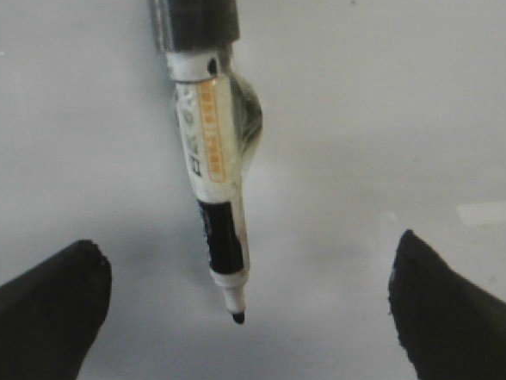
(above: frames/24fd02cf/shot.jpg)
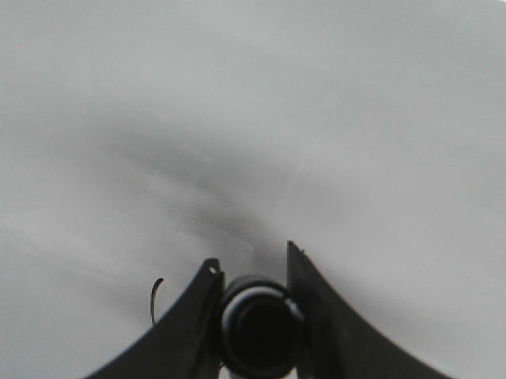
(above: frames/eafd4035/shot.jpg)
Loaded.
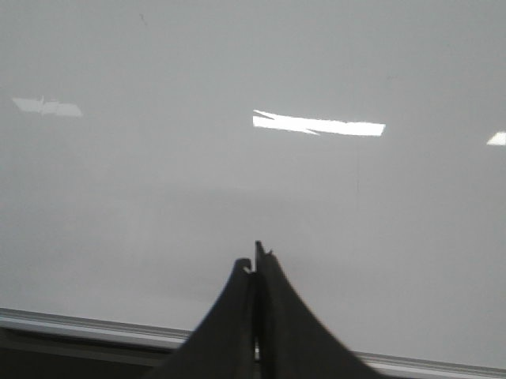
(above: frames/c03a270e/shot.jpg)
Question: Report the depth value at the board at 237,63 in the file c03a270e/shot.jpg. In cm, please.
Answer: 34.7cm

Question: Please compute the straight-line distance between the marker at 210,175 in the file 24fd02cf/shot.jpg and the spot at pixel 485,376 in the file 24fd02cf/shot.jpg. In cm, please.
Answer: 9.4cm

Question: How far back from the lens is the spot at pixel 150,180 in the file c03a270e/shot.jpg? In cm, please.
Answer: 35.9cm

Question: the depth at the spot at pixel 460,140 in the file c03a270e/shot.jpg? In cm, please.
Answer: 33.9cm

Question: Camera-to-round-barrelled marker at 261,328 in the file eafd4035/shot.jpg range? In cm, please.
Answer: 8.0cm

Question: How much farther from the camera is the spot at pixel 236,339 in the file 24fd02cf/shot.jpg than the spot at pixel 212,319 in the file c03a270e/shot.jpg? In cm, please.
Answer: 11.9cm

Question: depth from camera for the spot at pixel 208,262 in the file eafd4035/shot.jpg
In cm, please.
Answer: 10.8cm

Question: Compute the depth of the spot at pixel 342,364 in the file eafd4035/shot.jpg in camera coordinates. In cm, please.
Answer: 6.4cm

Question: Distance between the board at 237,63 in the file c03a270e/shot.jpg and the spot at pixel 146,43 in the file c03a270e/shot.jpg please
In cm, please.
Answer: 8.4cm

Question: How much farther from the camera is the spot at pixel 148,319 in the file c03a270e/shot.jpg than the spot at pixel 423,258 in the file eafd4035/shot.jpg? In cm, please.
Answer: 19.3cm

